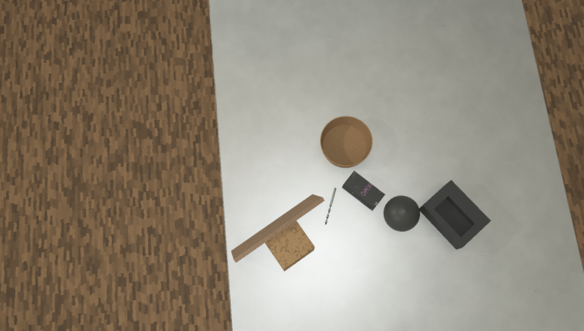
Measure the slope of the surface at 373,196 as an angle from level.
0 deg
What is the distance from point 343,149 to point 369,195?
94 millimetres
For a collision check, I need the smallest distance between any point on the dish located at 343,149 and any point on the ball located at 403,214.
75 millimetres
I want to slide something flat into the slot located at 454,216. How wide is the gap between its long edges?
32 millimetres
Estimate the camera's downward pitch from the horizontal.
76 deg
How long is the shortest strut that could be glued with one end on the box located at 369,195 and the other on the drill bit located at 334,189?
9 millimetres
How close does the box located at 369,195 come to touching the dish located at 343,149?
7 millimetres
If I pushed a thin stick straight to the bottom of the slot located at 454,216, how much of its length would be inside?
17 millimetres
